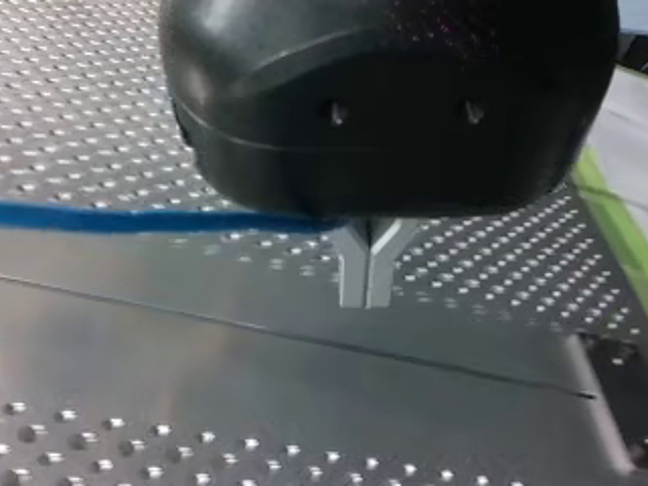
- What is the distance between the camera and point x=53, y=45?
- About 473 millimetres from the camera.
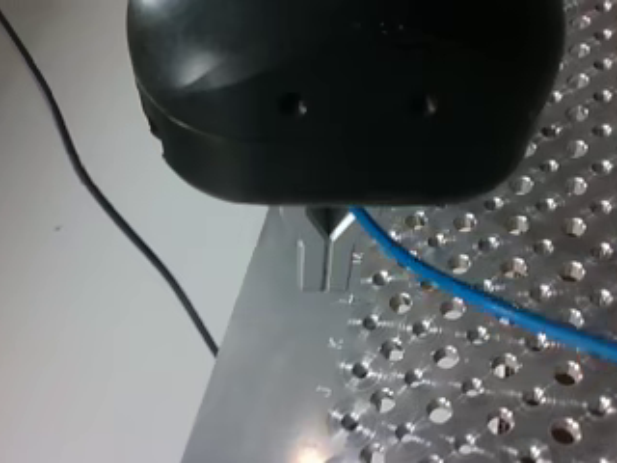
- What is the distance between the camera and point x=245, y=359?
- About 240 millimetres from the camera.
